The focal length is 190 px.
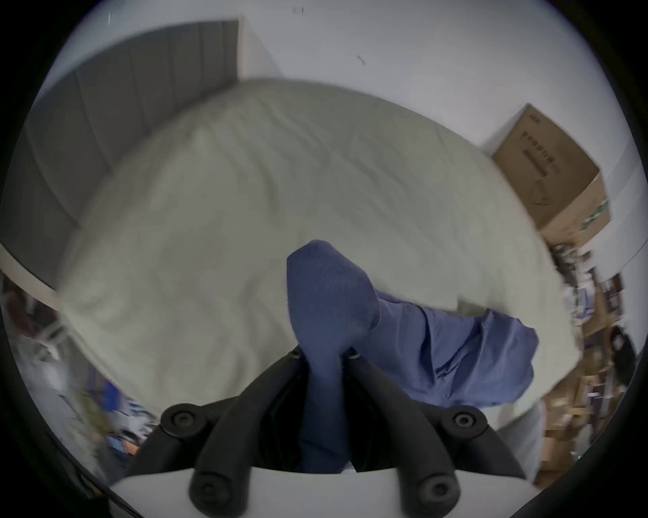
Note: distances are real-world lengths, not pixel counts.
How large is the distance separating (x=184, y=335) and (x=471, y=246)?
0.457m

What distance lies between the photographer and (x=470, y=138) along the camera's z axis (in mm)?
728

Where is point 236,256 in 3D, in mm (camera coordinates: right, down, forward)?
(-101, -4, 204)

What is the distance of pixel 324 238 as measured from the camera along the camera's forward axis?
0.235 meters

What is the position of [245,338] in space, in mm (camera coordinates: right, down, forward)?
(-79, 78, 170)

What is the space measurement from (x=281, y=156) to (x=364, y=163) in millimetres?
152

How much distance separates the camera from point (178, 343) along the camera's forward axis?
0.495 ft

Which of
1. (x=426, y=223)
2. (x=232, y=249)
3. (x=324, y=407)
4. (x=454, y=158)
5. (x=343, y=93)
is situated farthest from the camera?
(x=343, y=93)

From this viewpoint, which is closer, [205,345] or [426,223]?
[205,345]

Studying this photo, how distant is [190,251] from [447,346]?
346 mm

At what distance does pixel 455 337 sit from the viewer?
0.208 meters

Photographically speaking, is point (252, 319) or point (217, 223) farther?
point (217, 223)

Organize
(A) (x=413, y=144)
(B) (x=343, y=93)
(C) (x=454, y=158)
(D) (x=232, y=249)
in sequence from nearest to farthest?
(D) (x=232, y=249) → (A) (x=413, y=144) → (C) (x=454, y=158) → (B) (x=343, y=93)

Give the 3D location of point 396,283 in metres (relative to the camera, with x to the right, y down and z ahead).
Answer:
(0.090, 0.029, 0.228)

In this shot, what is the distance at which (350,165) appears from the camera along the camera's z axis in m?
0.312

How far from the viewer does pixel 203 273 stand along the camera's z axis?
0.619 feet

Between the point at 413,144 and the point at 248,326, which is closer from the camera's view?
the point at 248,326

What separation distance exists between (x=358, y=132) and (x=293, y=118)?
0.157 metres

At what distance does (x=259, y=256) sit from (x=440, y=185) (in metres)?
0.396

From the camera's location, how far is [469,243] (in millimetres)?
293

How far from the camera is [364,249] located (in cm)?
24.0

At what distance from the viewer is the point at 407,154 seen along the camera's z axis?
1.262 feet

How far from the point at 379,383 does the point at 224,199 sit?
0.268m
